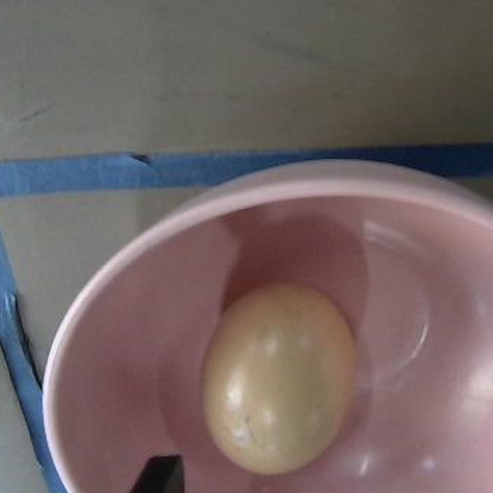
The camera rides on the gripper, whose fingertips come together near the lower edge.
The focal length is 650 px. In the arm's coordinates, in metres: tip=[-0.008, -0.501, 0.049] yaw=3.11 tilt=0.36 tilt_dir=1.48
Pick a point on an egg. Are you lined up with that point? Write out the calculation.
Egg: pixel (278, 361)
Going straight down, the gripper lands at: (371, 360)
Gap right in the picture ≈ -0.026 m
Gap up in the picture ≈ 0.018 m
Picture right, in the arm's axes = (cos(yaw), sin(yaw)) = (cos(3.11), sin(3.11)) = (-1.000, 0.032)
Picture up, in the arm's axes = (-sin(yaw), cos(yaw)) = (-0.032, -1.000)
Move = gap right × picture right + gap up × picture up = -0.026 × (-1.000, 0.032) + 0.018 × (-0.032, -1.000) = (0.025, -0.019) m
Goal = tip + move = (-0.008, -0.501) + (0.025, -0.019) = (0.017, -0.520) m
Distance to move = √(0.025² + (-0.019)²) = 0.031 m
Lined up (within 0.02 m)? 0.031 ≥ 0.02, so no
